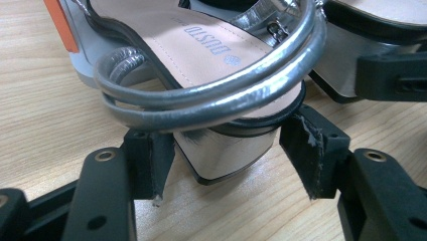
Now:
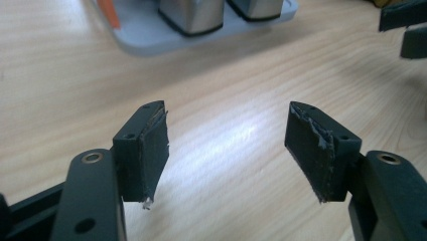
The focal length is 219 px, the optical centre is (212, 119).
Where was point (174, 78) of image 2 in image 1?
hidden
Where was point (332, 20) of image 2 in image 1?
hidden
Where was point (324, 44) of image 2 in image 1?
hidden
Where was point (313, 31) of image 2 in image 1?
hidden
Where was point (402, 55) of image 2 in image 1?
moved
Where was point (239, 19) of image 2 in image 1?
hidden
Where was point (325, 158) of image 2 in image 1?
on the gripper
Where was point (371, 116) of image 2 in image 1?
hidden
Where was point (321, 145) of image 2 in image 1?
on the gripper
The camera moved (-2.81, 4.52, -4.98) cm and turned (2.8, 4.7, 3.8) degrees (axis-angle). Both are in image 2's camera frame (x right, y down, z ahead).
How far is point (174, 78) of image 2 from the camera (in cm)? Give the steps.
Same point in image 1: hidden, so can't triangulate
Depth ≈ 19.1 cm
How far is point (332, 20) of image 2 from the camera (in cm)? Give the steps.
Same point in image 1: hidden, so can't triangulate
Depth ≈ 31.3 cm
